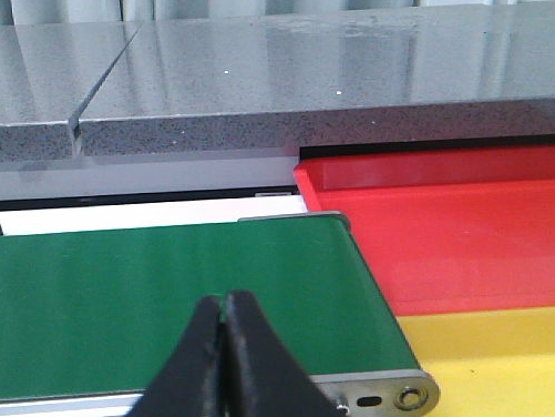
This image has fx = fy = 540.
Compared with the jaws, the yellow tray at 501,379 is off to the right.
In gripper coordinates, the vertical delta from the gripper's pointing axis to the yellow tray at 501,379 is 14.7 cm down.
Moving straight along its axis, the tool tip reaches the level of the belt at 90,302 after 16.3 cm.
The straight-line distance between the gripper tips and the red tray at 455,229 is 41.6 cm.
Relative to my fingers, the belt at 90,302 is on my left.
The photo places the yellow tray at 501,379 at a depth of 32.3 cm.
